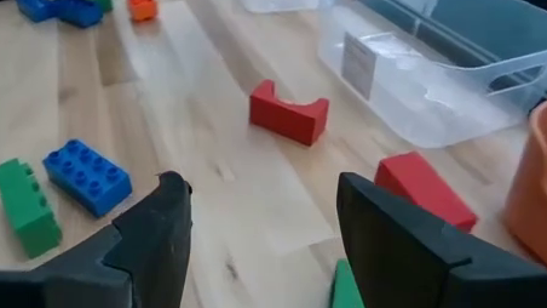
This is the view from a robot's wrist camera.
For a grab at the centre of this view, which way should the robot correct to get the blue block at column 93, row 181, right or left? Left.
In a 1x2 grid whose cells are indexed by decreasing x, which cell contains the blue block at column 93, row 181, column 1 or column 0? Column 1.
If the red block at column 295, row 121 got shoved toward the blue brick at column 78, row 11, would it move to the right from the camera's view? No.
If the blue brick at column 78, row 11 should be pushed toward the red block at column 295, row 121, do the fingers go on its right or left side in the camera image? Left.
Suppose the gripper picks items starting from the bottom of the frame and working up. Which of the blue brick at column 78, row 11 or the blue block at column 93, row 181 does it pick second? The blue brick.
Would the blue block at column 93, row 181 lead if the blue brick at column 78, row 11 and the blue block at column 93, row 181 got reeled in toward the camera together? Yes.
